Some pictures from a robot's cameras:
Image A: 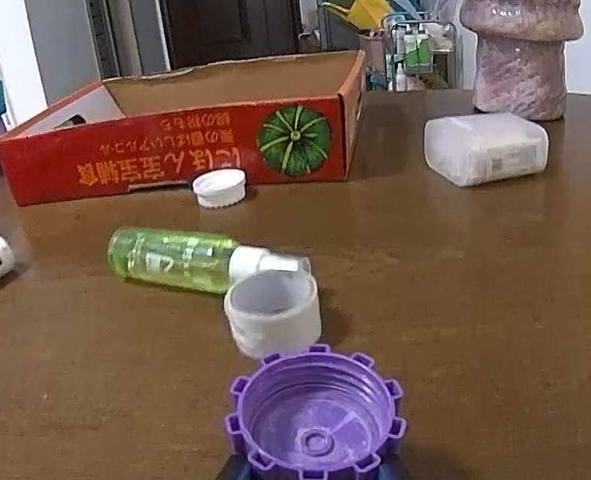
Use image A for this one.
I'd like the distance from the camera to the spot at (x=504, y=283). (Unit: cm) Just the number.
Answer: 31.2
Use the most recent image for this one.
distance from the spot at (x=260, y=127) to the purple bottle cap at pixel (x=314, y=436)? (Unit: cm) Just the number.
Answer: 32.9
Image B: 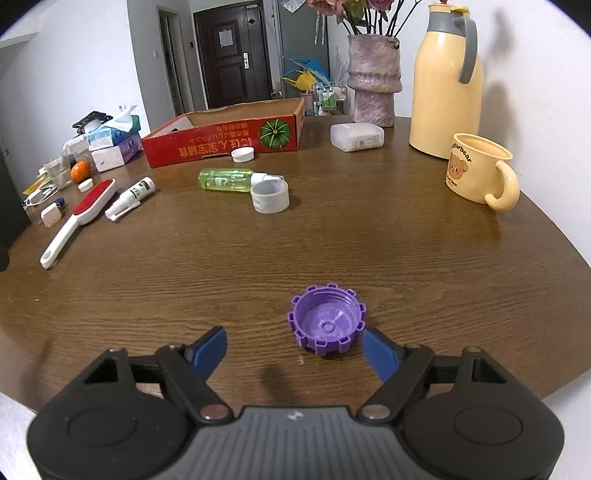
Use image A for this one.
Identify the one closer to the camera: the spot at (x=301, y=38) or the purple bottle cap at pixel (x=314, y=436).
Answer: purple bottle cap at pixel (x=314, y=436)
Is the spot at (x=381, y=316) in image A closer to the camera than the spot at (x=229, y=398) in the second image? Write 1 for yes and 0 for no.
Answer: 0
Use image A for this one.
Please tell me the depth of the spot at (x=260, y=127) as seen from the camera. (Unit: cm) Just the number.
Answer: 44.8
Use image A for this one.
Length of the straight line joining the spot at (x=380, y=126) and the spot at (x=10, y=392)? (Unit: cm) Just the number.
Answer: 44.5
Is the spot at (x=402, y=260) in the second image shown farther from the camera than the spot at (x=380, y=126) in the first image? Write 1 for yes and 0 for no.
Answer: 0
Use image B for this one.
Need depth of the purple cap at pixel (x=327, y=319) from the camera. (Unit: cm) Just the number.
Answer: 20.2
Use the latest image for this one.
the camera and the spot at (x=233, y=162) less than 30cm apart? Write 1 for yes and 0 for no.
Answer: 0
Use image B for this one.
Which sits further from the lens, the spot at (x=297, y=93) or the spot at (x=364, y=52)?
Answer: spot at (x=297, y=93)
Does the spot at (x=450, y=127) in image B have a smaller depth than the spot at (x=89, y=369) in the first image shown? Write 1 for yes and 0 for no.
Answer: 0
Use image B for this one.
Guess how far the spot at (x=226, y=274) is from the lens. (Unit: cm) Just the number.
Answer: 26.2
